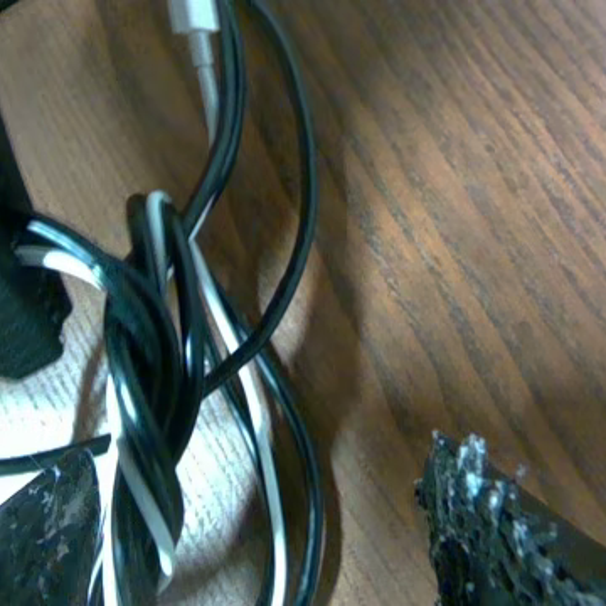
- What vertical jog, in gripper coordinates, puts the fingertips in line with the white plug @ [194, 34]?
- In the gripper frame, the vertical correction needed to align with the white plug @ [194, 34] is 7.7 cm up.
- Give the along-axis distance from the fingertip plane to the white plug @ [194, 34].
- Counting only the direction the gripper points, the white plug @ [194, 34] is ahead of the jaw tips by 13.0 cm.
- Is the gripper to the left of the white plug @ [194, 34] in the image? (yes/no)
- no
